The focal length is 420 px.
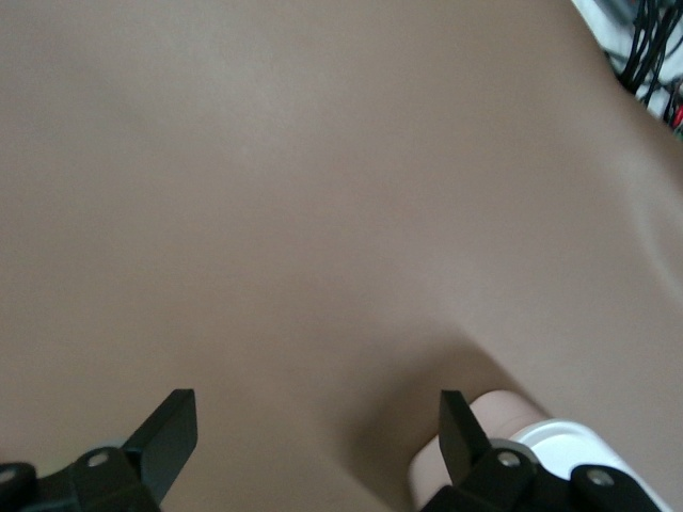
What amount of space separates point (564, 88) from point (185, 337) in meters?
0.583

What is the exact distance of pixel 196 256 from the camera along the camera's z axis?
0.519m

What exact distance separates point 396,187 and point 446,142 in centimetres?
8.5

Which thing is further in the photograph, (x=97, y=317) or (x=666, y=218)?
(x=666, y=218)

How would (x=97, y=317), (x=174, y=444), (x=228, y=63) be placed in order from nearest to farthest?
(x=174, y=444) → (x=228, y=63) → (x=97, y=317)

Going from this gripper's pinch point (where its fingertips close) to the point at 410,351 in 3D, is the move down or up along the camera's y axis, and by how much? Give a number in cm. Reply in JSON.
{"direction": "down", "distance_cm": 6.1}

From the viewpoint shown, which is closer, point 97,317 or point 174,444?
point 174,444

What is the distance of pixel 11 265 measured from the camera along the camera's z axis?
1.650ft

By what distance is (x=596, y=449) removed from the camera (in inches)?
17.37

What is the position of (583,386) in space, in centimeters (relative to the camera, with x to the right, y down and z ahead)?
(34.0, 18.0, 58.5)

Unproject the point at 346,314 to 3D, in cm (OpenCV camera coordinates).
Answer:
(0.2, 7.0, 54.4)

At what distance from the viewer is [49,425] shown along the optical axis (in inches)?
21.07

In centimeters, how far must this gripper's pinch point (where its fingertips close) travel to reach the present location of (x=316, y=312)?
37.7

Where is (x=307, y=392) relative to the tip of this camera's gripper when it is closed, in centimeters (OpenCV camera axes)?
(-3.9, 11.5, 39.1)

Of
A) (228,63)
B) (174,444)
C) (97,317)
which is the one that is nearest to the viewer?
(174,444)

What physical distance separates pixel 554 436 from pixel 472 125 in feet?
1.224

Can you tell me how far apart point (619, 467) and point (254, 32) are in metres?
0.643

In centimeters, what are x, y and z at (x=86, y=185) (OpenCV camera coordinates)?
(-31.2, -9.1, 49.7)

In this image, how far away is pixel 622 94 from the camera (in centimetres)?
53.7

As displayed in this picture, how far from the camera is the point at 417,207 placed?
0.530 metres

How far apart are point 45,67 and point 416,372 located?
589 mm

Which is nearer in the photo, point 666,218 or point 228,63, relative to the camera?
point 228,63

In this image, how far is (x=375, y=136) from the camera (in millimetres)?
513

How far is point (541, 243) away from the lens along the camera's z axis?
551 millimetres

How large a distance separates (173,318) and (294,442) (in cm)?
23.3

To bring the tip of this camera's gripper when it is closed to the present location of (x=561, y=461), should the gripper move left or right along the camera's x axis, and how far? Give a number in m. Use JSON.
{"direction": "right", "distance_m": 0.243}

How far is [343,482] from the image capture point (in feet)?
1.897
